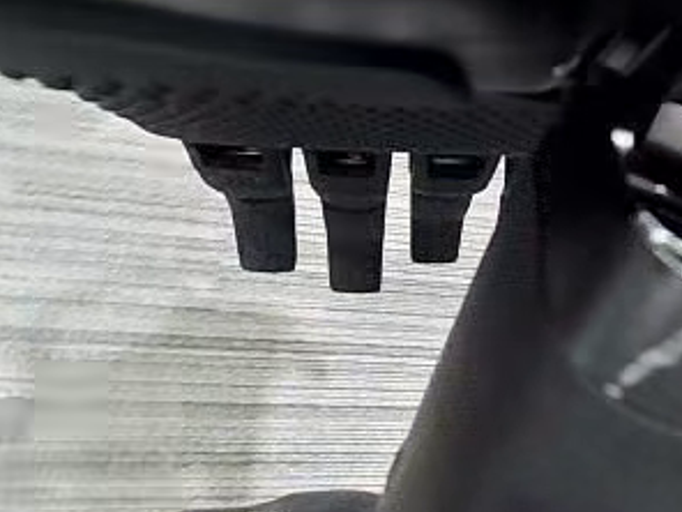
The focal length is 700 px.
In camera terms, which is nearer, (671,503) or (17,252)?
(671,503)

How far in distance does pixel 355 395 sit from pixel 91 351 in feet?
0.683

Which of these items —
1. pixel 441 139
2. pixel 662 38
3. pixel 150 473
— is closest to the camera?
pixel 662 38

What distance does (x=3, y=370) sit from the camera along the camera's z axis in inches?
22.10

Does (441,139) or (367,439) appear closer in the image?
(441,139)

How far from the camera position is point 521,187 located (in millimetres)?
75

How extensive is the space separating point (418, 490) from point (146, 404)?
1.684 feet

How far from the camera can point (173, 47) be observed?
6.5 centimetres

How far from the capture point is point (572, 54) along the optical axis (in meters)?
0.060

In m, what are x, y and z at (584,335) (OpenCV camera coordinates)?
(0.023, 0.007, 0.062)

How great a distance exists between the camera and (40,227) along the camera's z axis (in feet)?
1.919

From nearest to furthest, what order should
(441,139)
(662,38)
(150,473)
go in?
(662,38)
(441,139)
(150,473)

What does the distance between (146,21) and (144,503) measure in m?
0.550

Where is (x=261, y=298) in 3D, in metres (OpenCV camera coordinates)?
(-0.064, 0.036, 0.592)

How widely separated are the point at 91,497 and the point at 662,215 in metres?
0.566

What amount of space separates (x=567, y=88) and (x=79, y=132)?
23.19 inches

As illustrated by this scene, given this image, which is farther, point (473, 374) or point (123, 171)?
point (123, 171)

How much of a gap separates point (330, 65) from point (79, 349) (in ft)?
1.801

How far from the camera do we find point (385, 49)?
62 millimetres

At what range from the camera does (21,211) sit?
0.586 metres

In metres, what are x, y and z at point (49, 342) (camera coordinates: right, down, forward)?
(-0.219, 0.067, 0.568)

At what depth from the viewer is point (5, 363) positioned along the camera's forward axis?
0.562m

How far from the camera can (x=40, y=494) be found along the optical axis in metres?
0.548
